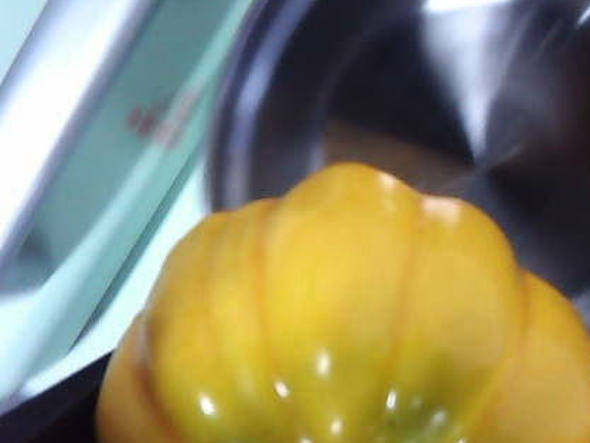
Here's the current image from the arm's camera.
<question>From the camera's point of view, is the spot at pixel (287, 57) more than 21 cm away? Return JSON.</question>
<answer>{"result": false}</answer>
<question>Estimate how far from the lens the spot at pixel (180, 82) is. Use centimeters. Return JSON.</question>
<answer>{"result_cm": 19.8}</answer>
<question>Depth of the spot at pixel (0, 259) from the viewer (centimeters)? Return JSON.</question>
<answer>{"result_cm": 17.9}</answer>
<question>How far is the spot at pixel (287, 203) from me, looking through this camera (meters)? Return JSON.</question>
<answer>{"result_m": 0.097}</answer>
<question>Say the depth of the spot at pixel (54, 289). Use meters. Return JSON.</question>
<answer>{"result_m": 0.214}</answer>
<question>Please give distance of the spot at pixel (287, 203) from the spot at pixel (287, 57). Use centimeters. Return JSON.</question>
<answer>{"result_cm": 7.3}</answer>
